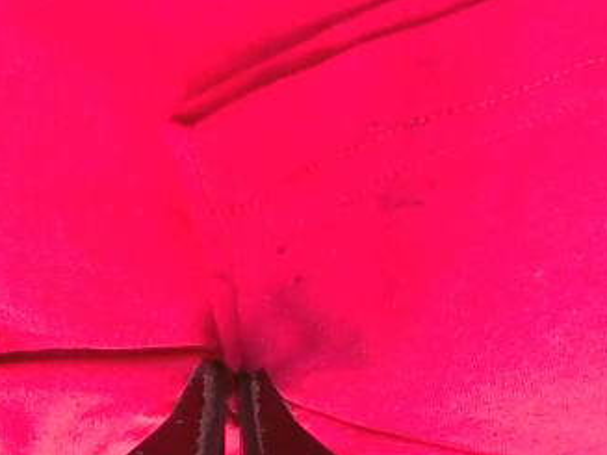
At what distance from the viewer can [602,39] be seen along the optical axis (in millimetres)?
121

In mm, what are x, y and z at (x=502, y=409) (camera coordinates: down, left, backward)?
(40, -43, -159)

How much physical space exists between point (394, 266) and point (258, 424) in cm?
4.2

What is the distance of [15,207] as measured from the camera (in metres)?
0.122

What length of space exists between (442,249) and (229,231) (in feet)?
0.129

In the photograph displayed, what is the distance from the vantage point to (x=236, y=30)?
0.370ft

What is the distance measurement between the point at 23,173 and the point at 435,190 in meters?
0.071

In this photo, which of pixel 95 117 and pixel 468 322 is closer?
pixel 95 117

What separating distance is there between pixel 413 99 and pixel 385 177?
14mm

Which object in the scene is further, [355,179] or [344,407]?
[344,407]

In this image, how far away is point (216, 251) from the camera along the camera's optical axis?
0.131 m

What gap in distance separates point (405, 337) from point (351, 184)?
1.41 inches

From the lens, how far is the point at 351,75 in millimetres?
118

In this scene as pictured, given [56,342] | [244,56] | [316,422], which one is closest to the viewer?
[244,56]

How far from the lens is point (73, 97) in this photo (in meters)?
0.115

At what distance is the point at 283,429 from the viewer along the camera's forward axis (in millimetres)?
105

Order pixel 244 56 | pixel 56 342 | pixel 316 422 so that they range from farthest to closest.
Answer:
pixel 316 422 > pixel 56 342 > pixel 244 56

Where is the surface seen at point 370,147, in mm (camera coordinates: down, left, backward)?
(-13, -11, -125)

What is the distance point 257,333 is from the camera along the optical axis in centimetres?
14.4

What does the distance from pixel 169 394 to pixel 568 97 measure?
94mm

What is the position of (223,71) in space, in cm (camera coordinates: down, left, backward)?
(-2.4, 1.3, -11.6)

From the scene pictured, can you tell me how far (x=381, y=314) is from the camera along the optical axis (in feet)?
0.466

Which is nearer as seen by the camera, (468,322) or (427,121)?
(427,121)
